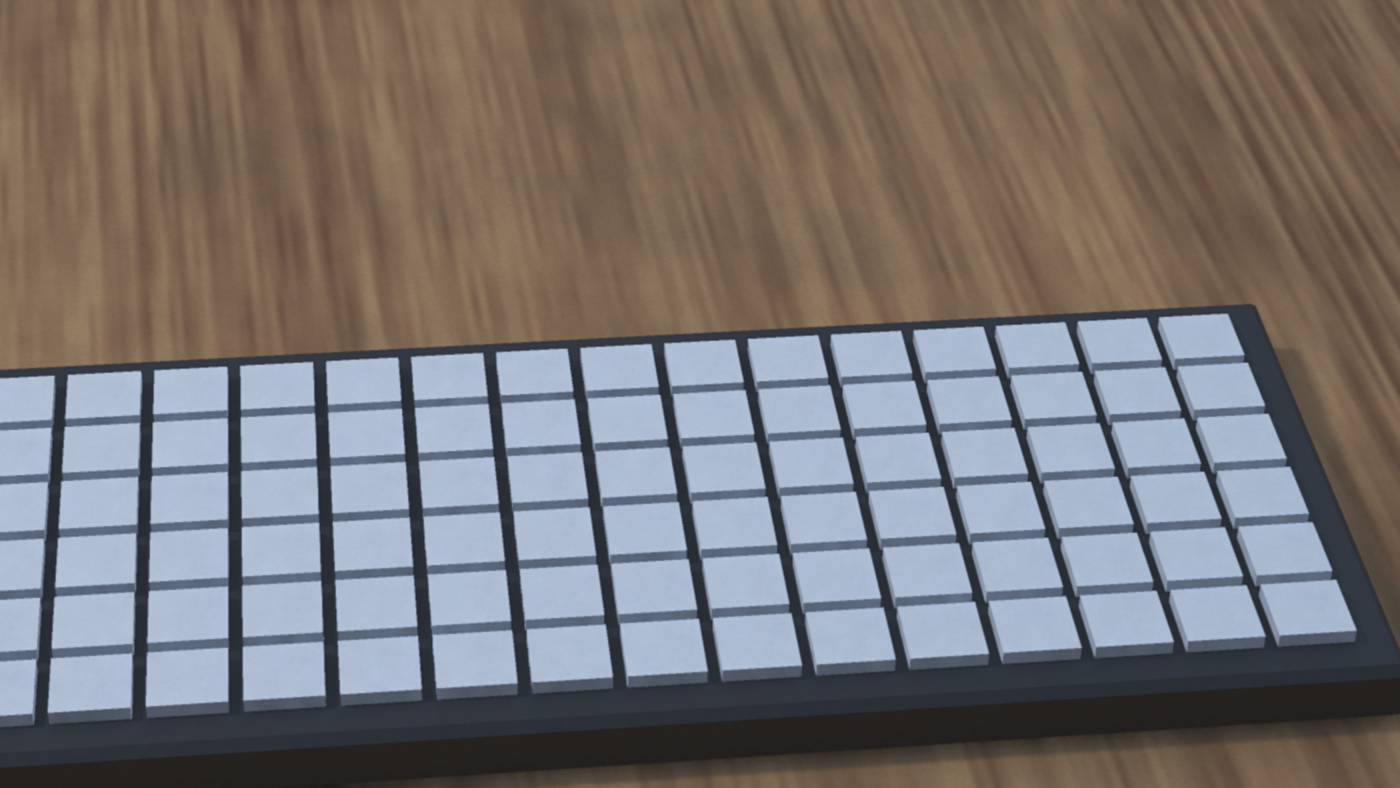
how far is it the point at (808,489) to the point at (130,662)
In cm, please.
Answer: approx 14.9 centimeters
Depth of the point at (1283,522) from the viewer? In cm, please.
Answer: The point at (1283,522) sits about 71.8 centimeters away.
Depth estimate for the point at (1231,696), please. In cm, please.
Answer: About 68.2 centimeters.
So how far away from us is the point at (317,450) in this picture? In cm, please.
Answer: Estimated at 73.4 centimeters.
